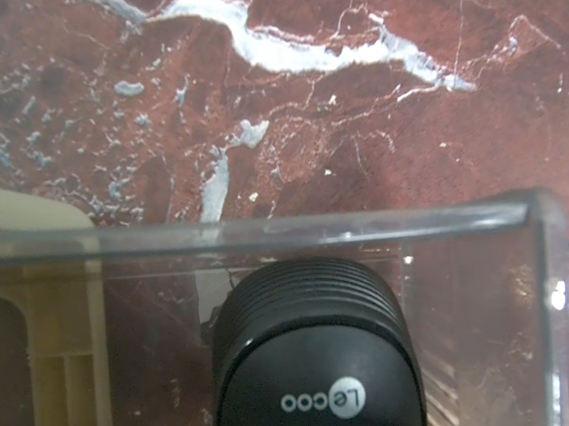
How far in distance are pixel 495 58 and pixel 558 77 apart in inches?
0.93

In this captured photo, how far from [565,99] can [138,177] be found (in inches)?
6.14

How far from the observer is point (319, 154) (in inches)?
5.30

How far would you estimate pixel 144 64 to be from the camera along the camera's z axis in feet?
0.458

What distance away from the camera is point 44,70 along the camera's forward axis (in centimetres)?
14.1

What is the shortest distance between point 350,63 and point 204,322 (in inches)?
4.02

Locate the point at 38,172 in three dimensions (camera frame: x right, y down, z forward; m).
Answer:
(-0.089, -0.013, 0.138)

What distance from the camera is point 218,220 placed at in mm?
133

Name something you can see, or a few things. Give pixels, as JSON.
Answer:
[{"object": "pulled-out clear plastic drawer", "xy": [396, 220]}]

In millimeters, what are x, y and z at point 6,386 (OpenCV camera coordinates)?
(-103, 60, 132)

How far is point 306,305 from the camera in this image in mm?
86

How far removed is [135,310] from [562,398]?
0.158 m

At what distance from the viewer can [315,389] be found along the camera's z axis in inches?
3.20

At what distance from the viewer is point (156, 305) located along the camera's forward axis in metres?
0.132

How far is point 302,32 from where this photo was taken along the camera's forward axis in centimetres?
13.8
